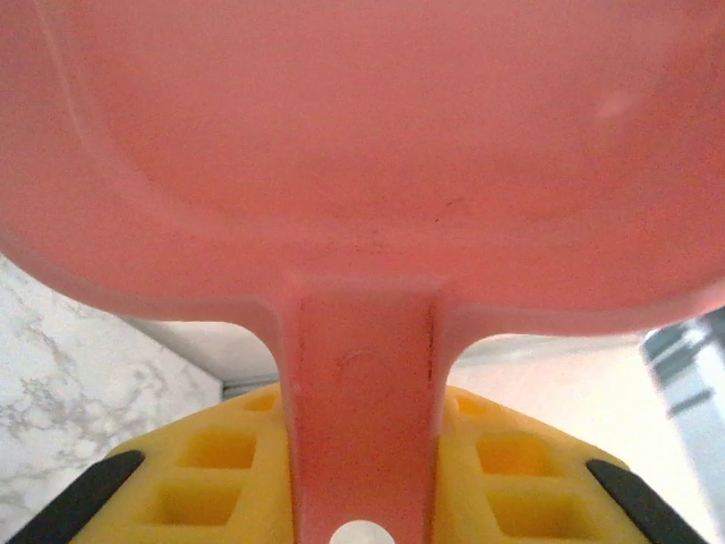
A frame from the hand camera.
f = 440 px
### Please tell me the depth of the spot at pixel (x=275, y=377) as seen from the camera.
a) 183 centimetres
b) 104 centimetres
b)

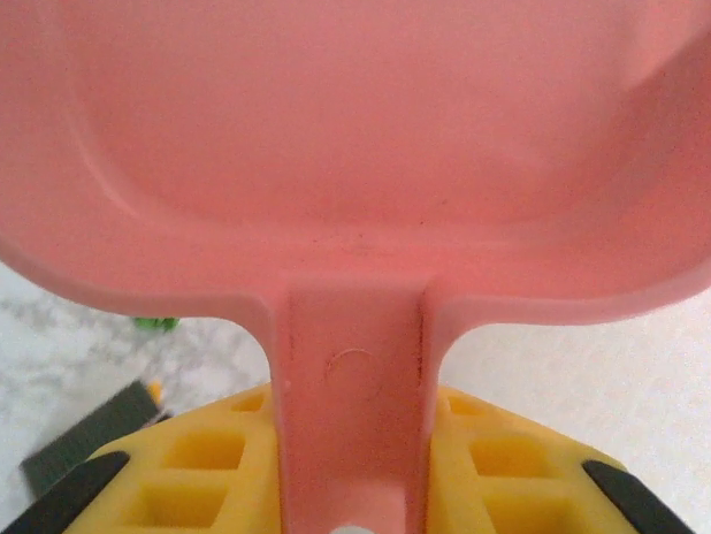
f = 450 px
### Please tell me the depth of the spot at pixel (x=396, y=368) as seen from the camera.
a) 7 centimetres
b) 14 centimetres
a)

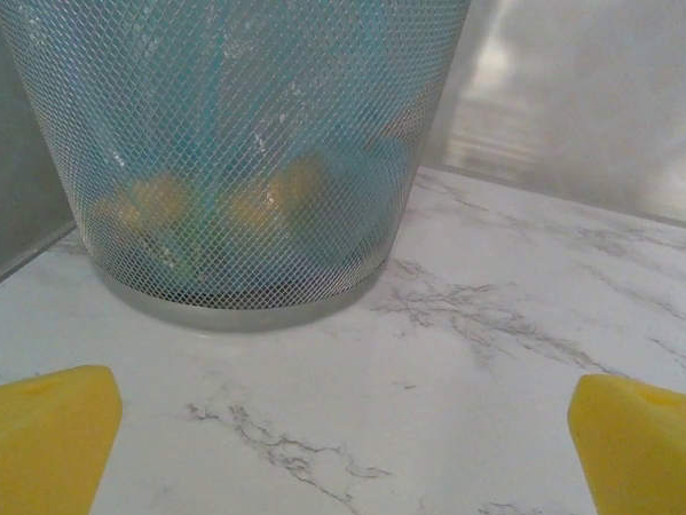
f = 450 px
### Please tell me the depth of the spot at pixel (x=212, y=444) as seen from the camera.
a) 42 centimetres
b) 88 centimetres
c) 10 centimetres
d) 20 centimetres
d)

